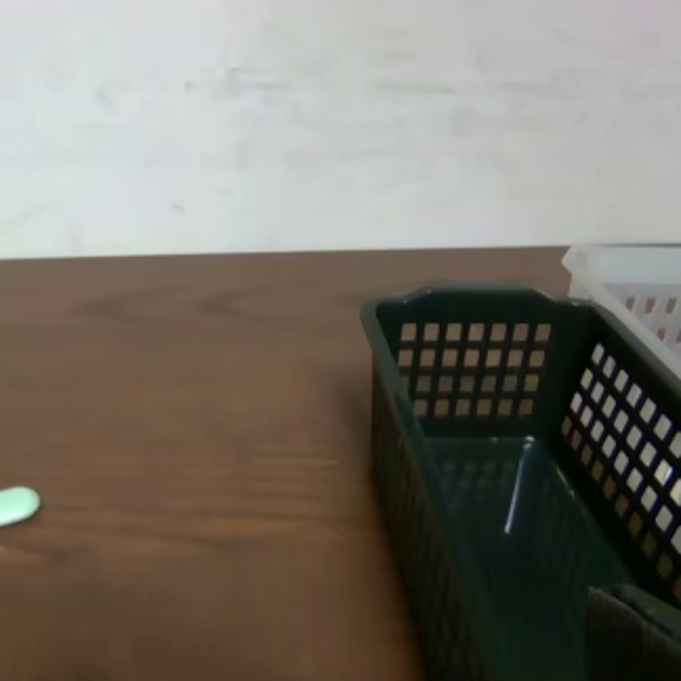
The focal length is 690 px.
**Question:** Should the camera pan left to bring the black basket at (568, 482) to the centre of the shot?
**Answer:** no

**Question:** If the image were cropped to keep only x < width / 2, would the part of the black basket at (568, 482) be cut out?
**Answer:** yes

